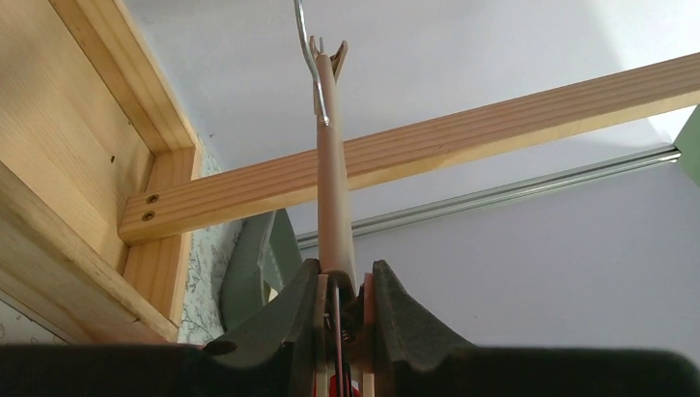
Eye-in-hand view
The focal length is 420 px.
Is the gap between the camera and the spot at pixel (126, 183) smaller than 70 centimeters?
yes

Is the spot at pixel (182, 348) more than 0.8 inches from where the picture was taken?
yes

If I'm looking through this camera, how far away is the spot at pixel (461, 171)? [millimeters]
Estimated at 878 millimeters.

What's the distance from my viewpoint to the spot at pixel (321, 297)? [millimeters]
Around 113 millimeters.

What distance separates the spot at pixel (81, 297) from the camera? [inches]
That's 8.9 inches.

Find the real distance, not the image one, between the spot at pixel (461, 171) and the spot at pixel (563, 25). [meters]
Around 0.348 meters.

